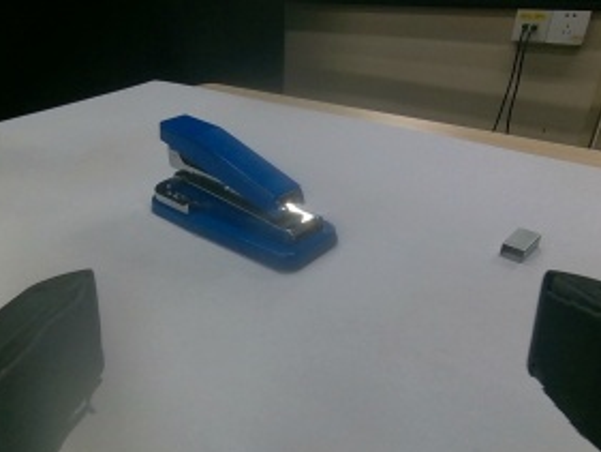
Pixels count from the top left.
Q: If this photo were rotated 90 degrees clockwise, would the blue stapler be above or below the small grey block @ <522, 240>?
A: Above.
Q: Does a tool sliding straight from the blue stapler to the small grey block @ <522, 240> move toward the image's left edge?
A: No.
